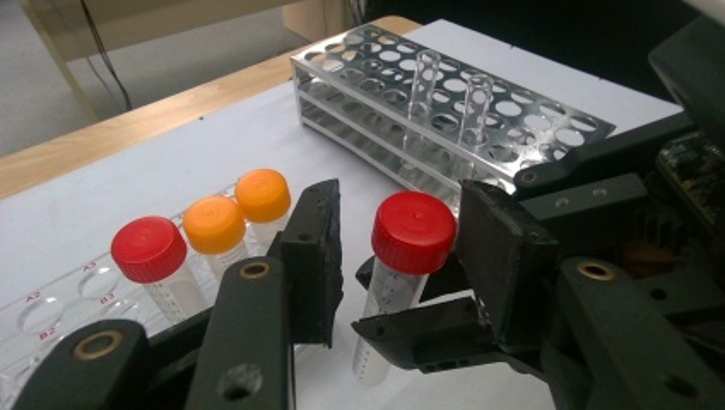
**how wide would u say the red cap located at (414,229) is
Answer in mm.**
20

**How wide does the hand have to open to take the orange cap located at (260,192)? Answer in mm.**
19

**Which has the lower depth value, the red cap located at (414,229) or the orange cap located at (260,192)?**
red cap

